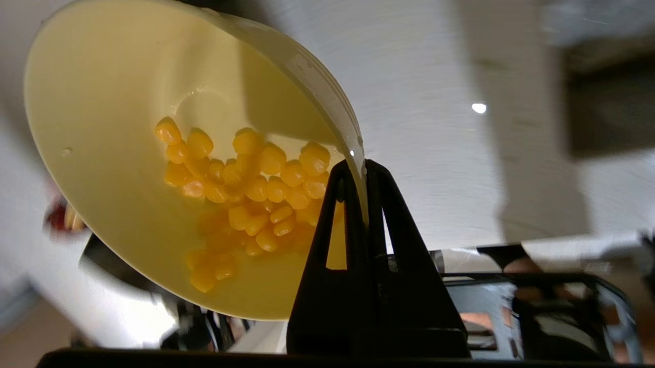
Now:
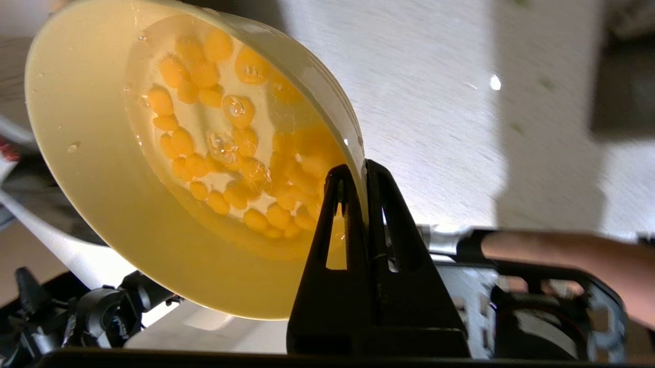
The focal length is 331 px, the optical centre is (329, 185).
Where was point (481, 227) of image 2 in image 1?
[490, 245]
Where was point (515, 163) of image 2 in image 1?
[510, 184]
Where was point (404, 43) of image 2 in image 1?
[401, 95]
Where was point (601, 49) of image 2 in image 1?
[563, 86]
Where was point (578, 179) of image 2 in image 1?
[567, 192]
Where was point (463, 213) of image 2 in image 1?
[475, 235]
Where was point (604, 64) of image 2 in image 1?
[568, 97]
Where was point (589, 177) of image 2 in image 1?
[575, 189]
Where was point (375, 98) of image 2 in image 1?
[382, 142]
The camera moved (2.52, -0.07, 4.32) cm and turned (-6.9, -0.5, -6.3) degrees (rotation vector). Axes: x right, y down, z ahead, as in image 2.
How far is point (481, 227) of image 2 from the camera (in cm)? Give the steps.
Same point in image 1: (490, 245)
Lens distortion: small
With the camera's turn undone = (490, 245) rotated by (6.9, 0.5, 6.3) degrees = (485, 222)
Parallax in y = 222 - 227 = -5 px, too small to triangulate
Depth ≈ 36.9 cm
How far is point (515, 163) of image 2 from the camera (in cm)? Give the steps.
Same point in image 1: (510, 184)
Lens distortion: small
With the camera's turn undone = (510, 184) rotated by (6.9, 0.5, 6.3) degrees = (516, 164)
Parallax in x = 516 - 515 = 1 px, too small to triangulate
Depth ≈ 31.1 cm
